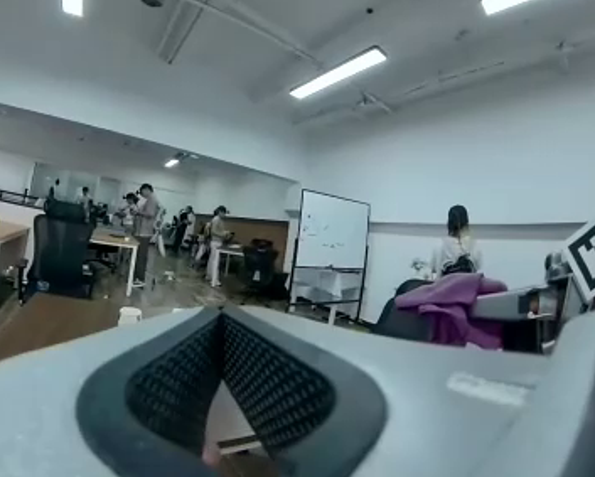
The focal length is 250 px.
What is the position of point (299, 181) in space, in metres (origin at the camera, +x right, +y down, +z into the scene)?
(0.052, -0.995, 4.470)

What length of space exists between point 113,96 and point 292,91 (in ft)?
7.583

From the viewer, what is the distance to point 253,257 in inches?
147.85

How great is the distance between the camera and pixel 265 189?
5.090m

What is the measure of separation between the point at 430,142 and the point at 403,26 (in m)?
1.440

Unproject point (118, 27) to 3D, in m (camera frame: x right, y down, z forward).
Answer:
(-2.172, -2.731, 2.005)

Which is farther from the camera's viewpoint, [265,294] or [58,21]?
[265,294]

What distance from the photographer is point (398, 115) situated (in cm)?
336.7

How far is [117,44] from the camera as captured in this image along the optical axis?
2.122 metres

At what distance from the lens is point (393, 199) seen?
348.3 centimetres

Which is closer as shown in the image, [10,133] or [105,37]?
[105,37]

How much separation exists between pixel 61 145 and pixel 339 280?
16.972ft

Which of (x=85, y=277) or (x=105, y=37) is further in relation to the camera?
(x=105, y=37)

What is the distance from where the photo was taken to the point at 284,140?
4.167m

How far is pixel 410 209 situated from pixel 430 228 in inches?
13.55

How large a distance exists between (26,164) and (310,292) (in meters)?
5.356

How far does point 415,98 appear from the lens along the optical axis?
310.3 centimetres

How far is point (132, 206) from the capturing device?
3.322m

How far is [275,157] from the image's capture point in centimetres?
409.0

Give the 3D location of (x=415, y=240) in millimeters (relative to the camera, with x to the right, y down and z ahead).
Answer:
(1478, 54, 3289)

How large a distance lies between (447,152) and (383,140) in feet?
3.068
